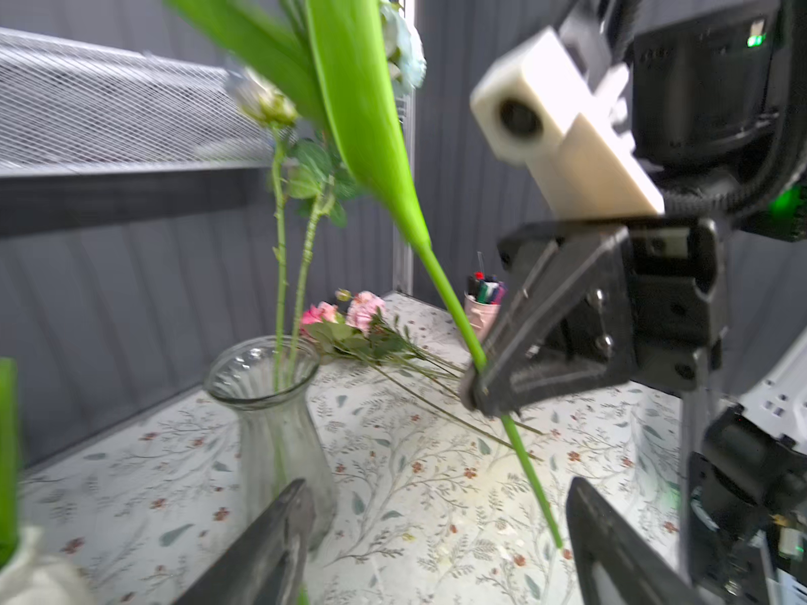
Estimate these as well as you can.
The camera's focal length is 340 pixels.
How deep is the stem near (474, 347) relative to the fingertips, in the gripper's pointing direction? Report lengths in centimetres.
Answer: around 4.8 centimetres
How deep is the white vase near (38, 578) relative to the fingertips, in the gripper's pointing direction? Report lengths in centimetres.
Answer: around 5.2 centimetres
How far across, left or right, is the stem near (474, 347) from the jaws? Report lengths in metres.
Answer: right 0.015 metres
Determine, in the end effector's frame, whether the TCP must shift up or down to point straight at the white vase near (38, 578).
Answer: down
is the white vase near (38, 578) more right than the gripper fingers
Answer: no
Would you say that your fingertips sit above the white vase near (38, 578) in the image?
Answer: yes
